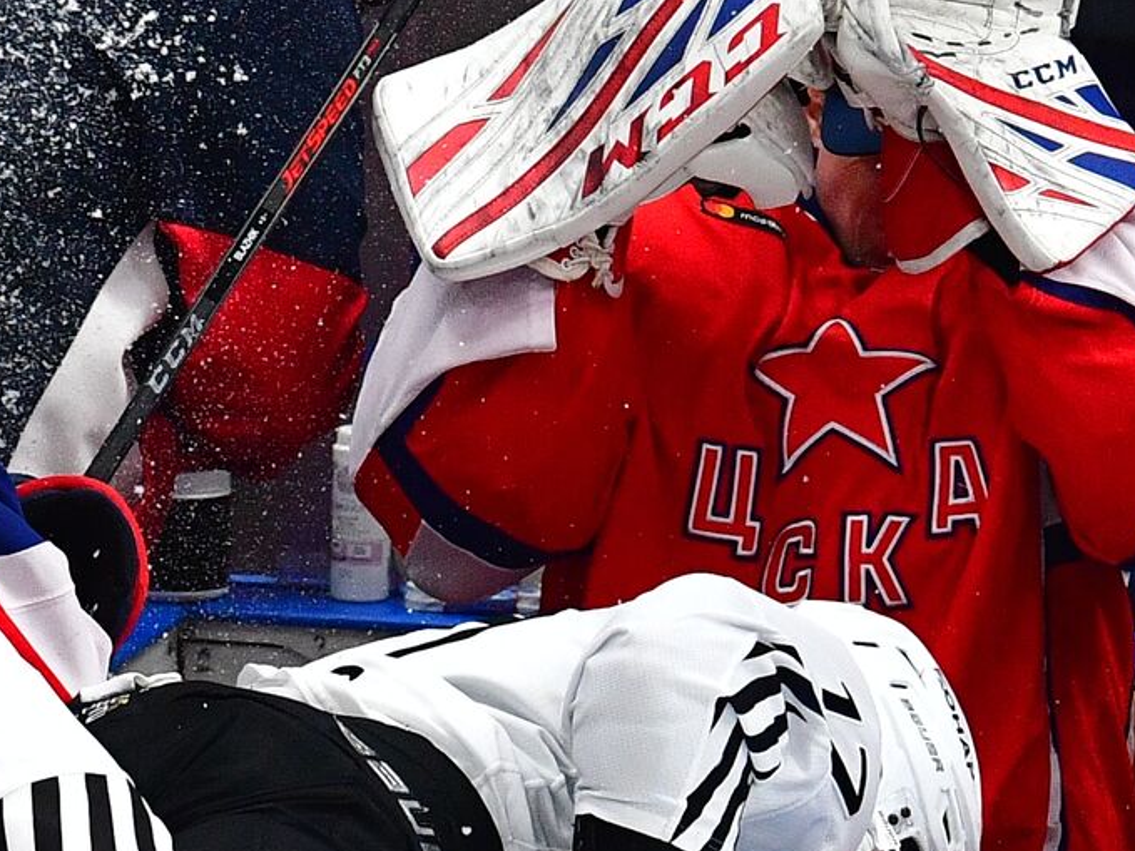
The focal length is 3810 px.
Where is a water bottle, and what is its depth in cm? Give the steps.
Position in the image: (356, 535)
Endpoints: (340, 430), (365, 599)
Apparent size = √((365 - 340)² + (599 - 430)²) = 171 px
Actual size ≈ 18.2 cm
Depth = focal length · actual size / apparent size = 3810 · 18.2 / 171 = 405.5 cm
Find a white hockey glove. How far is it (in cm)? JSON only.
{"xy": [972, 15], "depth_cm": 301.6}
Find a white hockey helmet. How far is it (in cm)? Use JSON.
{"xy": [915, 756], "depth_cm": 291.7}
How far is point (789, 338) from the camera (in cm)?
315.0
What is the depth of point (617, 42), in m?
3.02
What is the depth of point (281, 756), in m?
2.75
